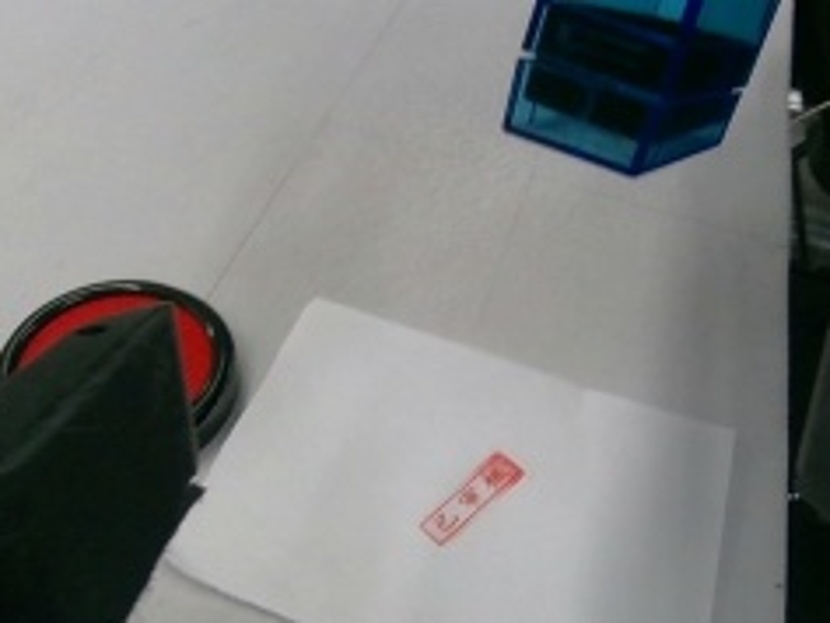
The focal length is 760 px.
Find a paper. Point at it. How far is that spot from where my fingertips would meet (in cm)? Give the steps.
Where the fingertips would meet: pixel (482, 387), depth ≈ 10.8 cm
Paper: pixel (460, 509), depth ≈ 22.1 cm
Ahead = object depth - fingertip depth = 22.1 - 10.8 = 11.3 cm
Right of the fingertips ≈ -0.1 cm
Down from the fingertips ≈ 3.0 cm
Total distance = sqrt(ahead^2 + right^2 + down^2) = sqrt(11.3^2 + (-0.1)^2 + 3.0^2) = 11.7 cm
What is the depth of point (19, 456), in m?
0.068
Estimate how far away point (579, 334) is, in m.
0.266
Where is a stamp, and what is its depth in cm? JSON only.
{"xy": [495, 477], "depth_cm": 22.8}
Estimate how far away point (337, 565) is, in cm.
20.7
